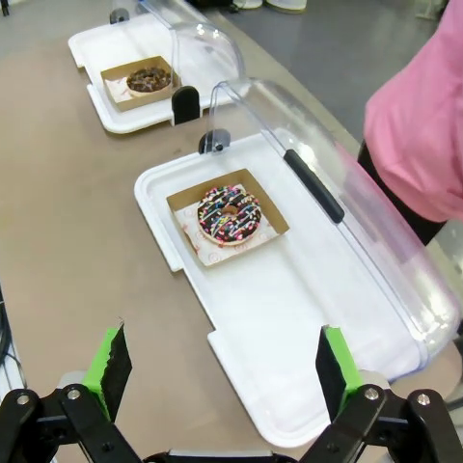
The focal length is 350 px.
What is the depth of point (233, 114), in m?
0.52
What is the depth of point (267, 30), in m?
2.52
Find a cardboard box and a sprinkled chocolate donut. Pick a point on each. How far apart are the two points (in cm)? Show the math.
Cardboard box: pixel (209, 253), depth ≈ 49.2 cm
Sprinkled chocolate donut: pixel (229, 211), depth ≈ 50.4 cm
Offset across the image ≈ 6.6 cm
Depth offset = 50.4 − 49.2 = 1.2 cm
Distance = √(offset across the image² + depth offset²) = √(6.6² + 1.2²) = 6.7 cm
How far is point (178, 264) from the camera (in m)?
0.47
